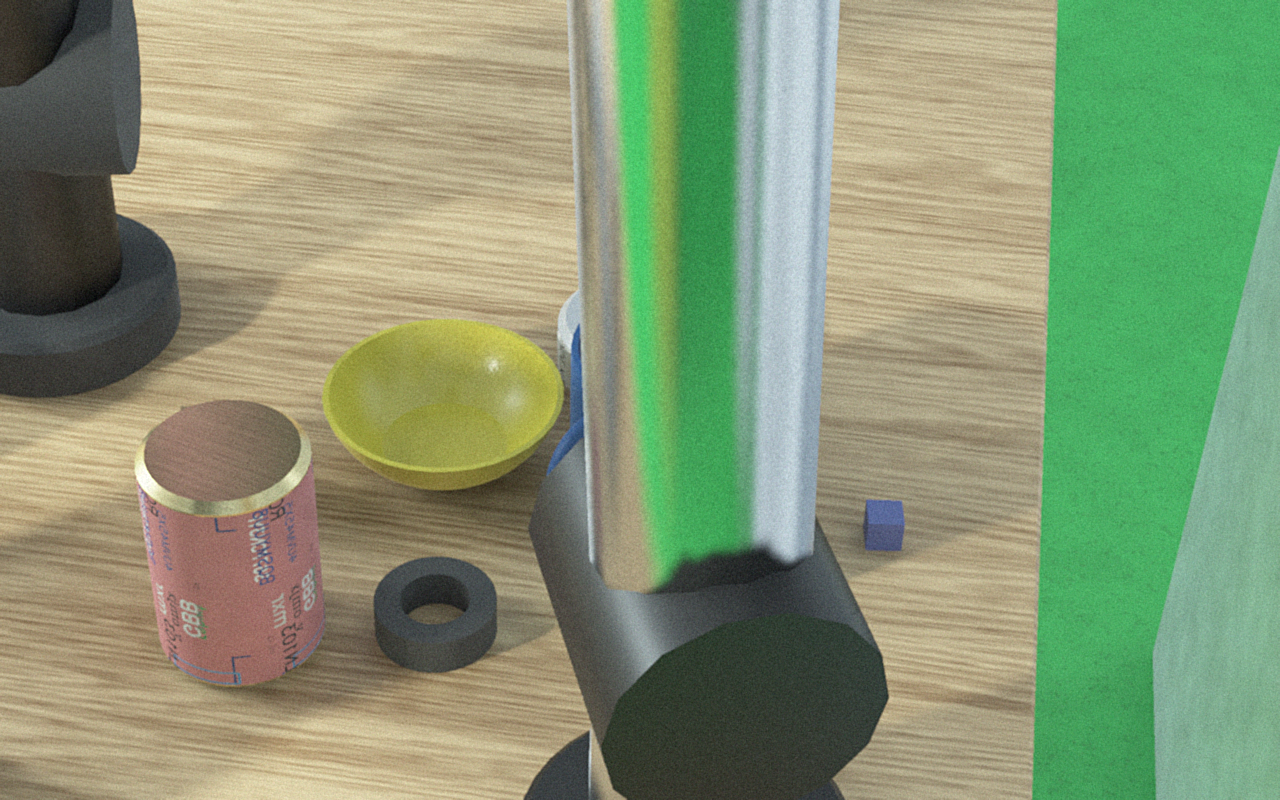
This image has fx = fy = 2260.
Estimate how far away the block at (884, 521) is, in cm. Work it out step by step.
True size ≈ 2.4 cm
Edge pixels: (884, 500), (884, 550)
Apparent size = 550 - 500 = 50 px
Depth = focal length × true size / apparent size = 2260 × 2.4 / 50 = 108.5 cm
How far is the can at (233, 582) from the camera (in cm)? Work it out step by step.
True size ≈ 12.6 cm
Edge pixels: (217, 400), (243, 685)
Apparent size = √((243 - 217)² + (685 - 400)²) = 286 px
Depth = focal length × true size / apparent size = 2260 × 12.6 / 286 = 99.6 cm
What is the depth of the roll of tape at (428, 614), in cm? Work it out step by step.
True size ≈ 5.4 cm
Edge pixels: (374, 614), (496, 614)
Apparent size = 496 - 374 = 122 px
Depth = focal length × true size / apparent size = 2260 × 5.4 / 122 = 100.0 cm
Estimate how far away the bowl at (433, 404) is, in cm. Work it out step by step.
True size ≈ 11.6 cm
Edge pixels: (323, 404), (561, 404)
Apparent size = 561 - 323 = 238 px
Depth = focal length × true size / apparent size = 2260 × 11.6 / 238 = 110.2 cm
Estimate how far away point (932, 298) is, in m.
1.234
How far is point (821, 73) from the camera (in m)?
0.649
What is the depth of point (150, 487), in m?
0.936
